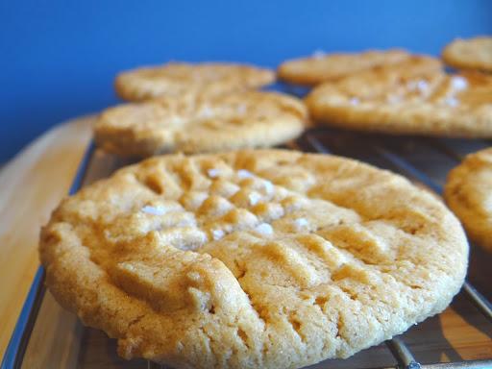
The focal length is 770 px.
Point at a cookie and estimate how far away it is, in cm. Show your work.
Pixel: (251, 259)
Opposite edges: (43, 259), (464, 257)
Span in pixels = √((464 − 43)² + (259 − 257)²) = 421 px
True span ≈ 7.3 cm
Depth = focal length × true span / span in pixels = 770 × 7.3 / 421 = 13.4 cm
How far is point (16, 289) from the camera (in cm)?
16.6
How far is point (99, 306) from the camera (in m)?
0.13
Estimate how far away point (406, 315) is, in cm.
12.2
